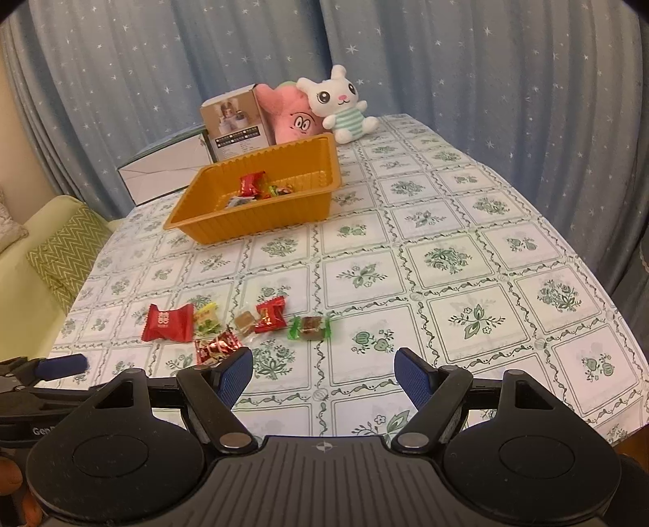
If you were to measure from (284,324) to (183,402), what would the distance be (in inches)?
8.35

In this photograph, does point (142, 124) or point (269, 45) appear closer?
point (269, 45)

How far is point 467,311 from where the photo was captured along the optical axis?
0.862 ft

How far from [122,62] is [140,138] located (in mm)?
347

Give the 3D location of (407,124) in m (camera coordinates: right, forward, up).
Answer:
(0.208, 0.669, 0.391)

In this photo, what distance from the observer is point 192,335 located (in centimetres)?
32.2

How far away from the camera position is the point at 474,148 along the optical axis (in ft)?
2.686

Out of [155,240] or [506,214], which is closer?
[506,214]

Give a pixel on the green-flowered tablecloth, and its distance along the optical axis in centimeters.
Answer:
[446, 226], 35.8 centimeters

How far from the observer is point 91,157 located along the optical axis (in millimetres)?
1030

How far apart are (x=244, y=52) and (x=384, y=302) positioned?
893mm

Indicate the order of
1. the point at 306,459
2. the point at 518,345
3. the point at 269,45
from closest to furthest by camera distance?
the point at 306,459 < the point at 518,345 < the point at 269,45

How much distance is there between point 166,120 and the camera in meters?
0.888

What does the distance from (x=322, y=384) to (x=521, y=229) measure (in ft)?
0.994

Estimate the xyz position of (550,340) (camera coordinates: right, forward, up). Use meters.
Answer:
(0.204, 0.213, -0.054)

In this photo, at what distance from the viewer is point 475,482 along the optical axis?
0.134ft

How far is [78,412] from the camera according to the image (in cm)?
5.2

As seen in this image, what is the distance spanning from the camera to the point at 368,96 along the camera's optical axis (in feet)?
2.405
